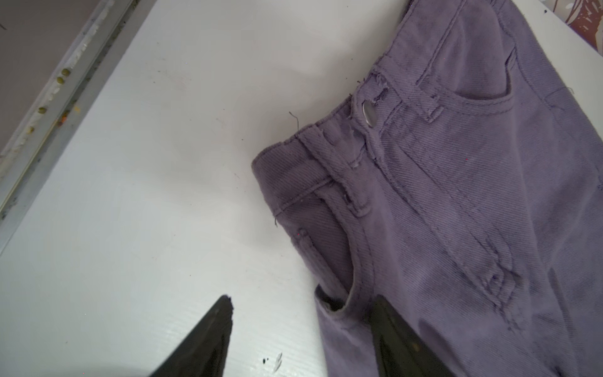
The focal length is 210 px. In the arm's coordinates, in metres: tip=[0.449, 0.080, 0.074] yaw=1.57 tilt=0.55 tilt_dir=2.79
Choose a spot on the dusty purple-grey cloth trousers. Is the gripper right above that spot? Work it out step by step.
Dusty purple-grey cloth trousers: at (434, 198)
Where the gripper would land: (283, 262)
Offset right in the image ≈ 0.098 m
Offset up in the image ≈ 0.044 m
Image right, in the arm's axes = (cos(yaw), sin(yaw)) = (cos(1.57), sin(1.57)) = (0.001, 1.000)
Image up, in the arm's axes = (-sin(yaw), cos(yaw)) = (-1.000, 0.001)
Move = offset right × image right + offset up × image up = 0.098 × (0.001, 1.000) + 0.044 × (-1.000, 0.001) = (-0.044, 0.098) m
Goal = tip + move = (0.449, 0.080) + (-0.044, 0.098) = (0.405, 0.178) m
Distance to move = √((-0.044)² + 0.098²) = 0.107 m
Lined up (within 0.02 m)? 0.107 ≥ 0.02, so no
